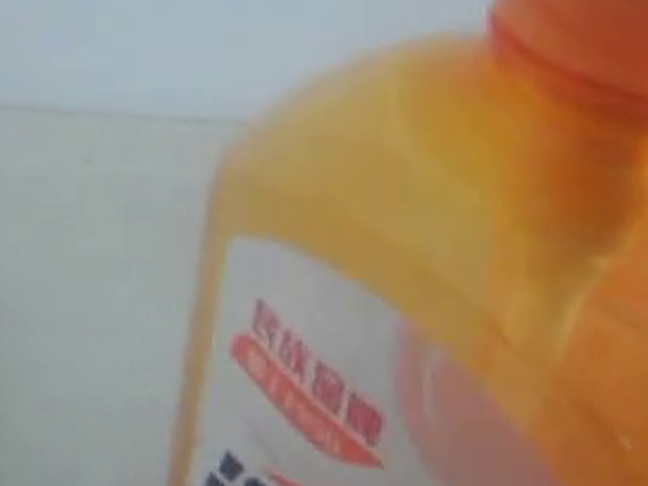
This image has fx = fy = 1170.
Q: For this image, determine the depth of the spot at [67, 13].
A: Seen from the camera, the spot at [67, 13] lies at a depth of 20.3 inches.
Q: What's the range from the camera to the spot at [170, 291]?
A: The spot at [170, 291] is at a depth of 17.9 inches.
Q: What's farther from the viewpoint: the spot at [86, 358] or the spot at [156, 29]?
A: Of the two, the spot at [86, 358] and the spot at [156, 29], the farther is the spot at [156, 29].
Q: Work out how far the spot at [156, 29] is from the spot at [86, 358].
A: The distance from the spot at [156, 29] to the spot at [86, 358] is 6.7 inches.
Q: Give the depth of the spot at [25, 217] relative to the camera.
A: From the viewpoint of this photo, the spot at [25, 217] is 19.0 inches away.
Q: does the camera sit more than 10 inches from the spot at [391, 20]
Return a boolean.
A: True
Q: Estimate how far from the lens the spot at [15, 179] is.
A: The spot at [15, 179] is at a depth of 19.8 inches.
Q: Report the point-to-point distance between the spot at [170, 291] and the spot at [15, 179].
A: The segment joining the spot at [170, 291] and the spot at [15, 179] has a length of 3.8 inches.
